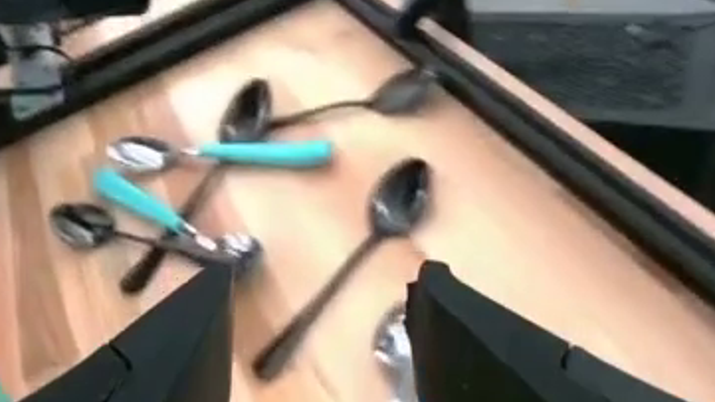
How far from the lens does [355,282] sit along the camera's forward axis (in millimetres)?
394

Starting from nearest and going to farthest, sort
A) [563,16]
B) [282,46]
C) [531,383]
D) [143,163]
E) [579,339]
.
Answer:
1. [531,383]
2. [579,339]
3. [143,163]
4. [282,46]
5. [563,16]

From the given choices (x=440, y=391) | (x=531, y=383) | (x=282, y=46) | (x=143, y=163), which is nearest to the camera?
(x=531, y=383)

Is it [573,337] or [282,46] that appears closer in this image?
[573,337]

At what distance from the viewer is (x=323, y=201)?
44.8cm

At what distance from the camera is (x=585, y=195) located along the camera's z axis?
403 mm

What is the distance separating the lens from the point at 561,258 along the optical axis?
0.379 metres

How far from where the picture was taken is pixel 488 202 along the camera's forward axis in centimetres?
41.8

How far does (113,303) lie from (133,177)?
0.426 ft

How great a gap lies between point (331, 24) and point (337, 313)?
12.95 inches

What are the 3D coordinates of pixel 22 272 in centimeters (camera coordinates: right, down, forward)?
(-25.2, 5.4, 45.5)

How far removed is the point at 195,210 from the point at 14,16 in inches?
8.17

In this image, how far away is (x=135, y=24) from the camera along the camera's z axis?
0.677m

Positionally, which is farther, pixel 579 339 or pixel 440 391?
pixel 579 339

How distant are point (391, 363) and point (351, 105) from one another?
0.233 metres

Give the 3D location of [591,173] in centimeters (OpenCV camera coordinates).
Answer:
(13.5, -1.7, 40.1)

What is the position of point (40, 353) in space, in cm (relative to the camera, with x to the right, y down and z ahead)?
(-20.8, 10.1, 39.9)

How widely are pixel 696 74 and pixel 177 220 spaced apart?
70.4 centimetres

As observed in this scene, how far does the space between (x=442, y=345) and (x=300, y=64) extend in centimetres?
50.7

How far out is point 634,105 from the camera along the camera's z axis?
33.12 inches

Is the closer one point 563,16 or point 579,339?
point 579,339

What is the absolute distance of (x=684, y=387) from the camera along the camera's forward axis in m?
0.318

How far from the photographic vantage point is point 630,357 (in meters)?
0.332
